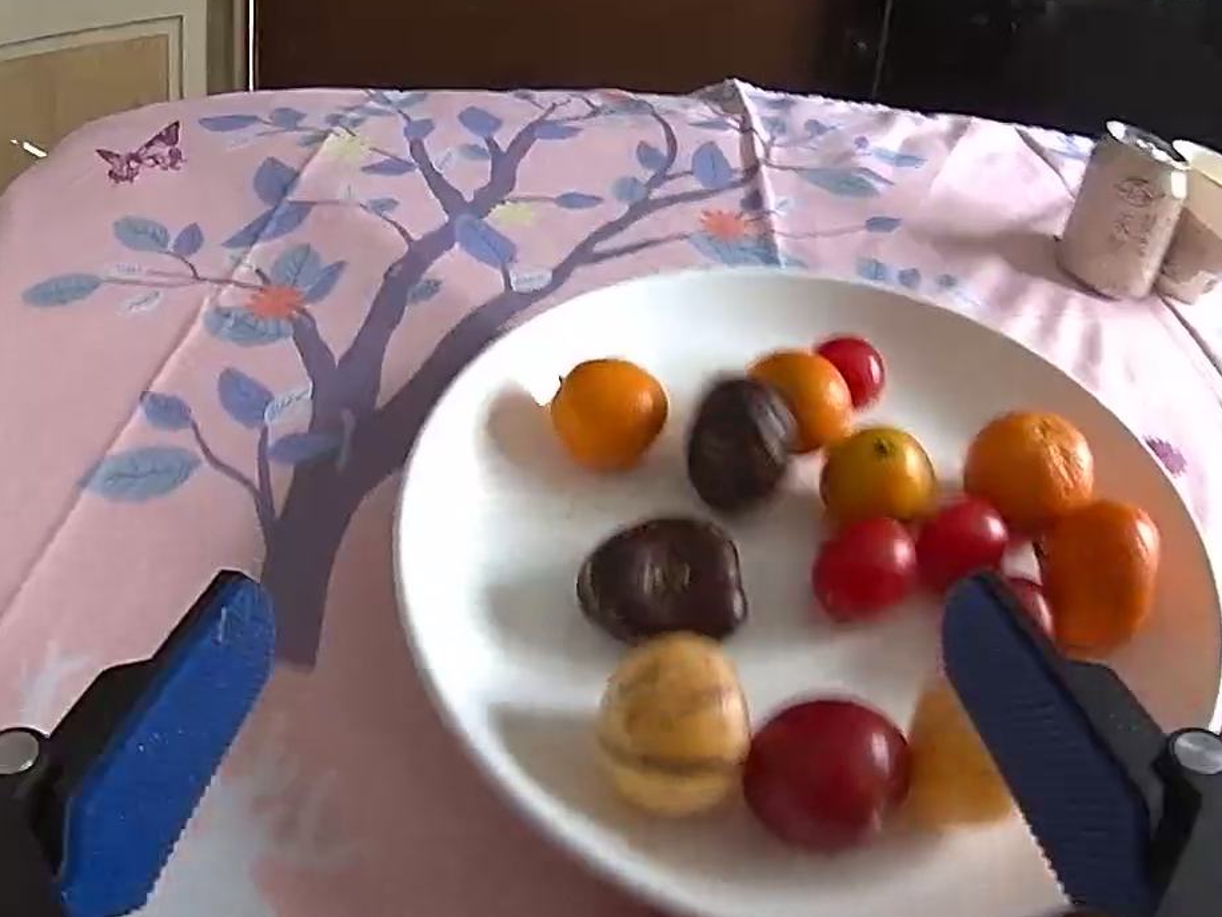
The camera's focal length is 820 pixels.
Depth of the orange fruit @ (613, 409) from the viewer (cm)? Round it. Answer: about 25 cm
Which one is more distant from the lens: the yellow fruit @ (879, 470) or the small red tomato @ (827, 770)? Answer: the yellow fruit
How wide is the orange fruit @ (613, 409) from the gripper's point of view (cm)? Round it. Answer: about 3 cm
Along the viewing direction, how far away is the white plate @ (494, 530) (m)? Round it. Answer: about 0.23 m
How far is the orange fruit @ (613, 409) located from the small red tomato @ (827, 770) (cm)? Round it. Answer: about 13 cm
